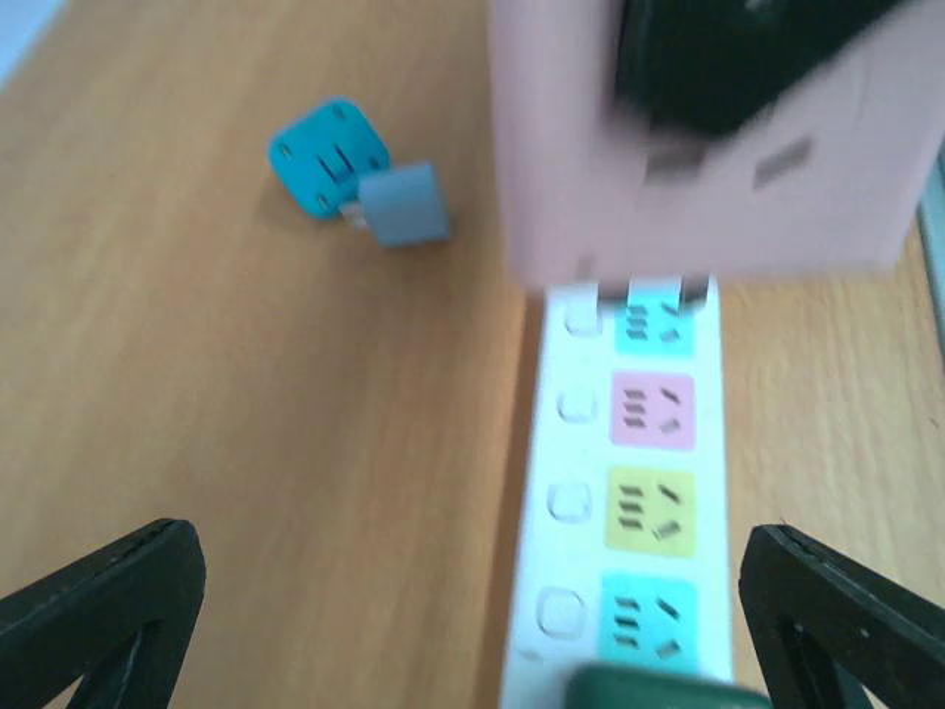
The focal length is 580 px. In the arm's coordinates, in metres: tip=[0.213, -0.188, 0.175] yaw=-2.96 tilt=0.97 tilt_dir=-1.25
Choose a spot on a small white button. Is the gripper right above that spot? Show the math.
Small white button: pixel (558, 604)
Spot straight below the gripper: (543, 616)
Offset right in the picture ≈ 0.006 m
Offset up in the picture ≈ 0.003 m
Picture right, in the arm's axes = (cos(yaw), sin(yaw)) = (cos(-2.96), sin(-2.96)) = (-0.984, -0.181)
Picture up, in the arm's axes = (-sin(yaw), cos(yaw)) = (0.181, -0.984)
Move = offset right × picture right + offset up × picture up = 0.006 × (-0.984, -0.181) + 0.003 × (0.181, -0.984) = (-0.005, -0.004) m
New position = tip + move = (0.213, -0.188) + (-0.005, -0.004) = (0.208, -0.192) m
Distance to move = √((-0.005)² + (-0.004)²) = 0.006 m
Lined up (within 0.02 m)? 0.006 < 0.02, so yes
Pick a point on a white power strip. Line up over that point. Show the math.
White power strip: pixel (622, 572)
Spot straight below the gripper: (543, 616)
Offset right in the picture ≈ 0.030 m
Offset up in the picture ≈ 0.015 m
Picture right, in the arm's axes = (cos(yaw), sin(yaw)) = (cos(-2.96), sin(-2.96)) = (-0.984, -0.181)
Picture up, in the arm's axes = (-sin(yaw), cos(yaw)) = (0.181, -0.984)
Move = offset right × picture right + offset up × picture up = 0.030 × (-0.984, -0.181) + 0.015 × (0.181, -0.984) = (-0.027, -0.020) m
New position = tip + move = (0.213, -0.188) + (-0.027, -0.020) = (0.186, -0.208) m
Distance to move = √((-0.027)² + (-0.020)²) = 0.034 m
Lined up already (within 0.02 m)? 0.034 ≥ 0.02, so no
